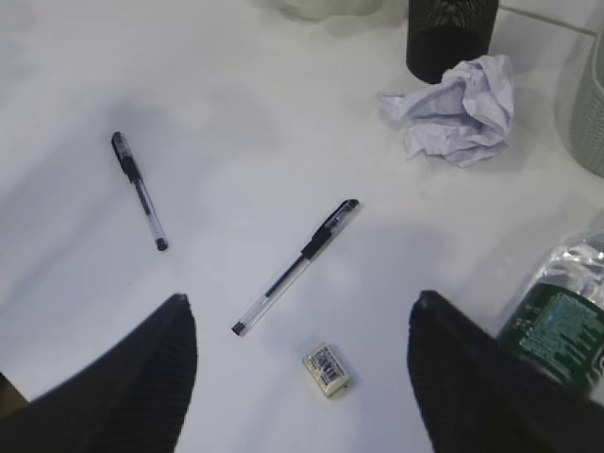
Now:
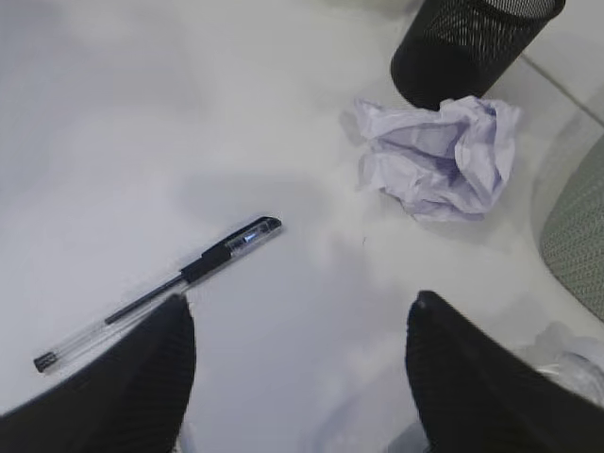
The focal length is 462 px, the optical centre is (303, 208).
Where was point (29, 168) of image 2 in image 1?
[188, 219]
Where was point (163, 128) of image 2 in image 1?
[259, 166]
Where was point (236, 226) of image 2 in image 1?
[328, 212]
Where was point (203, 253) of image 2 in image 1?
[312, 236]
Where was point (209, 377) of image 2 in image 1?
[341, 313]
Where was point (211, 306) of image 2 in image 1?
[328, 269]
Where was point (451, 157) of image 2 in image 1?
[464, 110]
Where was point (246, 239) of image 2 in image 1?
[337, 219]
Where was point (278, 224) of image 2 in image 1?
[357, 202]
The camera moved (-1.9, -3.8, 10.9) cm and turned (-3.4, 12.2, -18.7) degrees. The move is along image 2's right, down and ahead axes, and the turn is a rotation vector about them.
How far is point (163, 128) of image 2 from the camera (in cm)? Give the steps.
In image 1: (259, 166)
Lens distortion: small
With the camera's turn undone = (259, 166) rotated by (3.4, -12.2, 18.7) degrees = (179, 107)
Disparity in y = 107 − 128 = -21 px
Pixels from centre = 107 − 208 = -101 px
Depth = (focal length × move down − pixels from centre × move ahead) ÷ disparity = (462 × (-3.8) − (-101) × 10.9) ÷ (-21) = (-1755.6 − (-1100.9)) ÷ (-21) = -654.7 ÷ (-21) = 31.2 cm
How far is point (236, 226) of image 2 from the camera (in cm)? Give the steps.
In image 1: (328, 212)
Lens distortion: small
With the camera's turn undone = (328, 212) rotated by (3.4, -12.2, 18.7) degrees = (233, 177)
Disparity in y = 177 − 226 = -49 px
Pixels from centre = 177 − 208 = -31 px
Depth = (focal length × move down − pixels from centre × move ahead) ÷ disparity = (462 × (-3.8) − (-31) × 10.9) ÷ (-49) = (-1755.6 − (-337.9)) ÷ (-49) = -1417.7 ÷ (-49) = 28.9 cm
